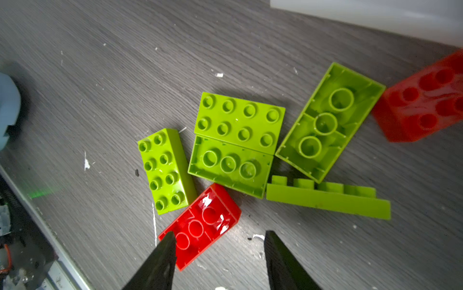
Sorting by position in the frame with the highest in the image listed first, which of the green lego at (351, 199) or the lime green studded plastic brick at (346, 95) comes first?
The lime green studded plastic brick
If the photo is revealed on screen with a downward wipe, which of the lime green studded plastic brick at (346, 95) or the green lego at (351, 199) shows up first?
The lime green studded plastic brick
